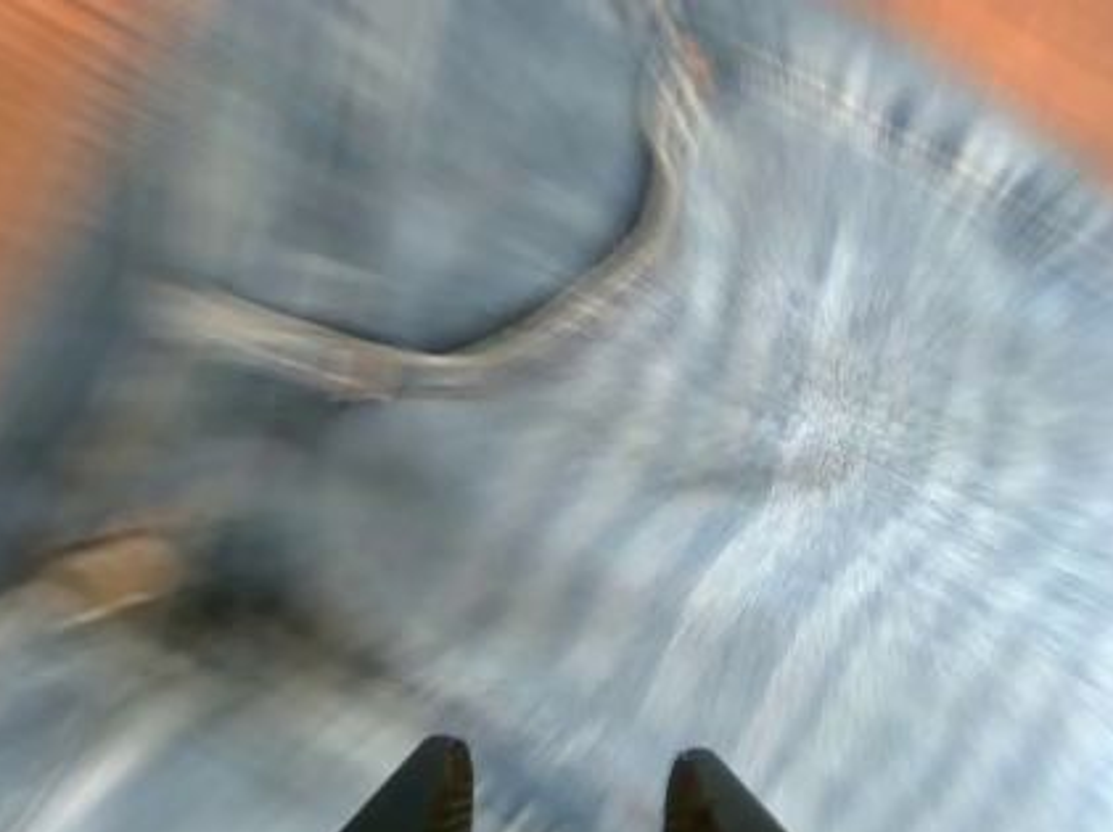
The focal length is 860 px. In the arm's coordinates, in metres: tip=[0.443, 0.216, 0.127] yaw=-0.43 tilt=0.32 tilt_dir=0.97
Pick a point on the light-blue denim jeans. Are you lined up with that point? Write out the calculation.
Light-blue denim jeans: at (651, 394)
Where the gripper would land: (543, 534)
Offset right in the image ≈ 0.028 m
Offset up in the image ≈ 0.037 m
Image right, in the arm's axes = (cos(yaw), sin(yaw)) = (cos(-0.43), sin(-0.43)) = (0.909, -0.417)
Image up, in the arm's axes = (-sin(yaw), cos(yaw)) = (0.417, 0.909)
Move = offset right · image right + offset up · image up = 0.028 · (0.909, -0.417) + 0.037 · (0.417, 0.909) = (0.041, 0.022) m
Goal = tip + move = (0.443, 0.216) + (0.041, 0.022) = (0.484, 0.238) m
Length of the move = √(0.041² + 0.022²) = 0.047 m
Lined up (within 0.02 m)? 0.047 ≥ 0.02, so no
